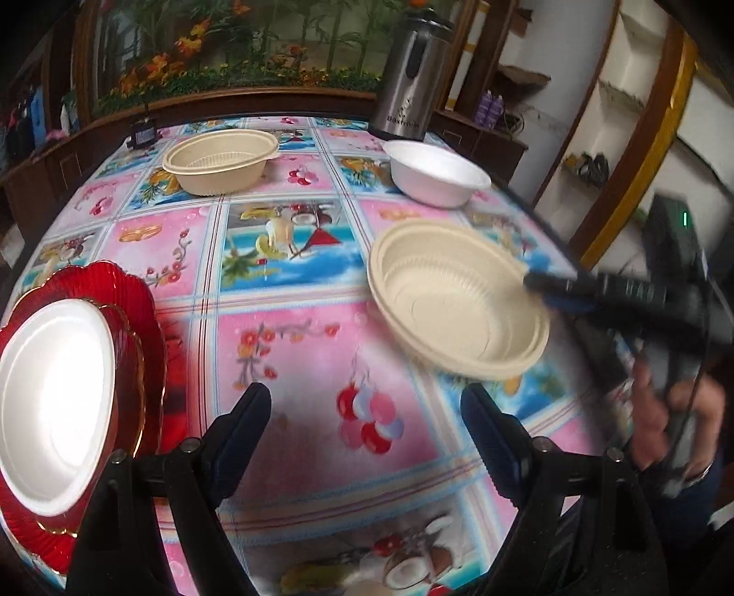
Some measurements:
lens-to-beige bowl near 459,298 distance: 9.2 inches
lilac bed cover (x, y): lilac bed cover not visible
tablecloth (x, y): 294,349
